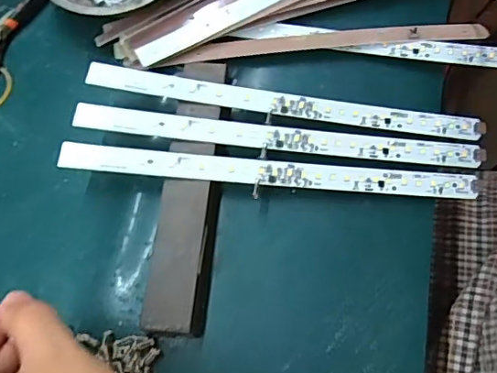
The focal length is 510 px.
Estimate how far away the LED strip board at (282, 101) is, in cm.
36.9
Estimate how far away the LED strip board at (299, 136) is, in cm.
35.9
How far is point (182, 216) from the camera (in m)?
0.340
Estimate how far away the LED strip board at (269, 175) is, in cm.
34.9
